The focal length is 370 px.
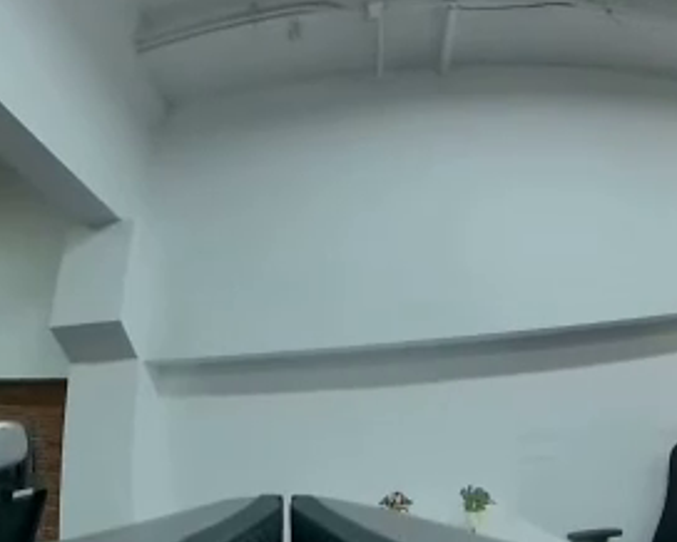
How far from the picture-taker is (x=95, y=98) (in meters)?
1.510

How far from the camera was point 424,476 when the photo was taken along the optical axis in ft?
4.632

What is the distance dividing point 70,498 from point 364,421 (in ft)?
4.523

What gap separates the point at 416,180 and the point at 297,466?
1424mm

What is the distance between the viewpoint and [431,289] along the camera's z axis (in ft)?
5.176

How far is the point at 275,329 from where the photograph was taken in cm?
154.2

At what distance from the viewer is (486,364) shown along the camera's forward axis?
5.219 ft

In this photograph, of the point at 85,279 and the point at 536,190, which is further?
the point at 536,190

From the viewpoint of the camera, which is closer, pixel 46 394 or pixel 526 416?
pixel 526 416

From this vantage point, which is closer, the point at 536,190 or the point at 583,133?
the point at 536,190

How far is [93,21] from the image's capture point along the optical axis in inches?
57.29

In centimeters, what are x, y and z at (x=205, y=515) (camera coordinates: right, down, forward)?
(-3.4, 6.4, 8.2)

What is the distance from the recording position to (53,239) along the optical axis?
6.282 feet

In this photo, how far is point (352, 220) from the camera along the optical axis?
174.4 centimetres

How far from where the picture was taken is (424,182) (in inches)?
71.24

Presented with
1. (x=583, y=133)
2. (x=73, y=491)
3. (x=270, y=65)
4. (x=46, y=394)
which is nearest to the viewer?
(x=73, y=491)

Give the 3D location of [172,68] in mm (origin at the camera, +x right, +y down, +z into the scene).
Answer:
(-965, -1260, 2025)

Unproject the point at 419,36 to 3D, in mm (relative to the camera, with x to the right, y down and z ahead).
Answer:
(488, -1351, 2016)

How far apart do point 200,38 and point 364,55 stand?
3.115ft

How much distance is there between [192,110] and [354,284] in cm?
156.2

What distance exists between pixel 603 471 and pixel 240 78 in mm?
2818

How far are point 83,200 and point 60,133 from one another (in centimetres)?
33.5

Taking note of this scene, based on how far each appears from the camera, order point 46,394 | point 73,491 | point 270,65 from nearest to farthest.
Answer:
1. point 73,491
2. point 46,394
3. point 270,65
